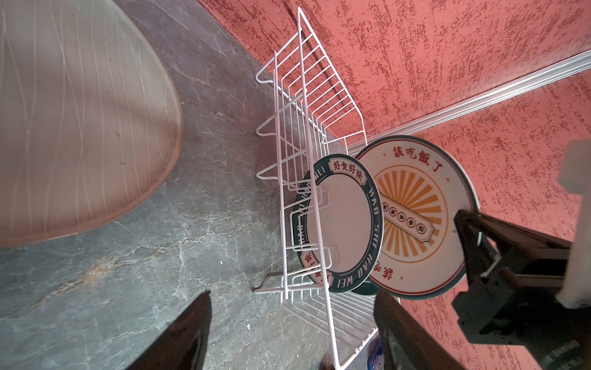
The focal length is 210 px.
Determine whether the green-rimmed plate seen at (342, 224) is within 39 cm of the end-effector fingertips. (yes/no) Yes.
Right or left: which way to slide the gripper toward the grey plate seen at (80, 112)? Left.
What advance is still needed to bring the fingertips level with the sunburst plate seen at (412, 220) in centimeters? Around 15.9 cm.
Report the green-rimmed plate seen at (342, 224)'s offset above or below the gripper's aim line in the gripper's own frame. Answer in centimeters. Down: 9.3 cm.
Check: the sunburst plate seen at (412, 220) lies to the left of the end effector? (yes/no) No.
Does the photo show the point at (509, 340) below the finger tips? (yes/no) Yes.
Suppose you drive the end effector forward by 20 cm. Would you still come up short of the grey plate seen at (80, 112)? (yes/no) No.
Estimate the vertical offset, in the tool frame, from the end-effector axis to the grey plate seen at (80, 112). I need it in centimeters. Up: 6.2 cm.
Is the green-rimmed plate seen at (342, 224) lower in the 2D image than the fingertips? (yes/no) No.
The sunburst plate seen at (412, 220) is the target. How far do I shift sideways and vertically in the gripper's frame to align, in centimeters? Right: 15.7 cm, then down: 7.6 cm.
